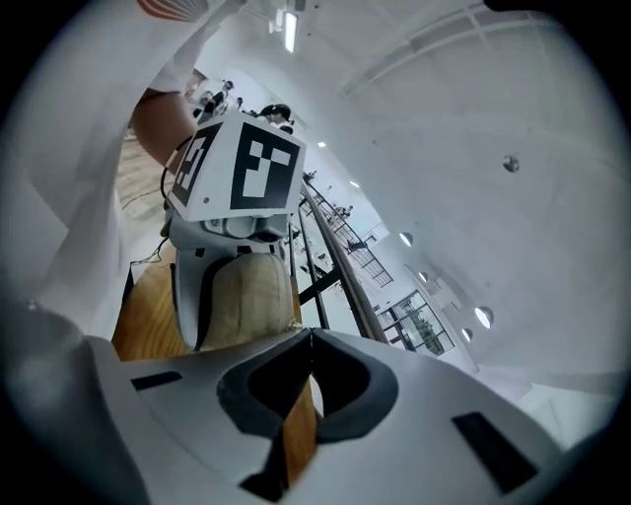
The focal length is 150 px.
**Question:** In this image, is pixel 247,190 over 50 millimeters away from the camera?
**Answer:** yes

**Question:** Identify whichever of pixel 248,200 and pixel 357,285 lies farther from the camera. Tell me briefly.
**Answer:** Pixel 357,285 is further.

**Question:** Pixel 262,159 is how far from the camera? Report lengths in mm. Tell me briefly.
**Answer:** Somewhere near 95 millimeters.

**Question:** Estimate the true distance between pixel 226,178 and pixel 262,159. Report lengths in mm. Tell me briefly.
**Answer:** About 31 millimeters, straight-line.

